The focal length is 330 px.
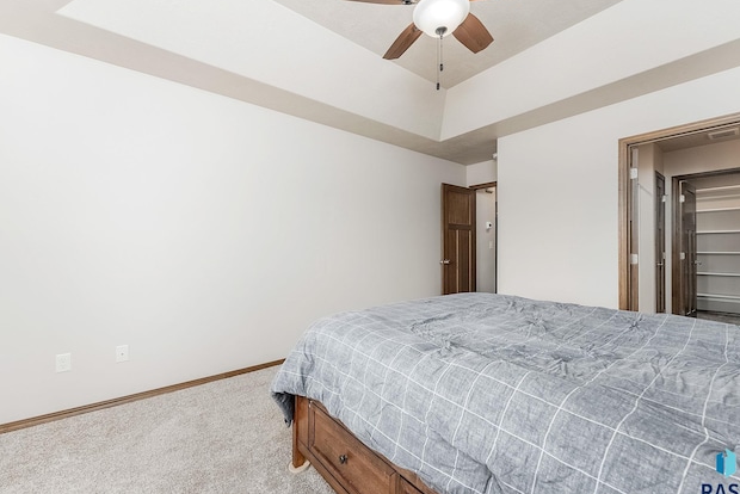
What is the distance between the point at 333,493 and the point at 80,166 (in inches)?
103

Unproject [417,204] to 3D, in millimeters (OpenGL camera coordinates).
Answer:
(643, 575, -4409)

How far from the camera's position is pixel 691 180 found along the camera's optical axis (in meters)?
4.91

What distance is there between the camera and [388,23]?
2513mm

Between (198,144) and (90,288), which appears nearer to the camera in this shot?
(90,288)

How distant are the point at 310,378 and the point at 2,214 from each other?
7.42ft

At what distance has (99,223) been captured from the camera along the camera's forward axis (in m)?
2.34

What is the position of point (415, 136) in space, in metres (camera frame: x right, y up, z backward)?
(0.54, 1.30, -3.81)

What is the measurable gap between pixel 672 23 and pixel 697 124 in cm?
87

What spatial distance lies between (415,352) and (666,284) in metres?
4.86

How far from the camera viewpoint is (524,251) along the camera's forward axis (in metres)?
3.67

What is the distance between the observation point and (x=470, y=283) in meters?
4.95

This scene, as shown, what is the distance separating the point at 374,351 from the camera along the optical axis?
125 cm

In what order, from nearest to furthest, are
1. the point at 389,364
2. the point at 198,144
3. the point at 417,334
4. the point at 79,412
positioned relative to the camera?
1. the point at 389,364
2. the point at 417,334
3. the point at 79,412
4. the point at 198,144

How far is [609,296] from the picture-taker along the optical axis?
3033 mm

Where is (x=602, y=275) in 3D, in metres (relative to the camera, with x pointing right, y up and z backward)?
(2.22, -0.27, -3.09)

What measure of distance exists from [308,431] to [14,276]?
7.08 feet

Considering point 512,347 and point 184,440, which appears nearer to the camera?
point 512,347

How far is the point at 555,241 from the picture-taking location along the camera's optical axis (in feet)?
11.2

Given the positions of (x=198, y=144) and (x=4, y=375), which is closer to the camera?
(x=4, y=375)

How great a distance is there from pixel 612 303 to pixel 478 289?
2389 millimetres

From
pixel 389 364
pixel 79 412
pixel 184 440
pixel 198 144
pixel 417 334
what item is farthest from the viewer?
pixel 198 144

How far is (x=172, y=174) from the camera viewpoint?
263cm
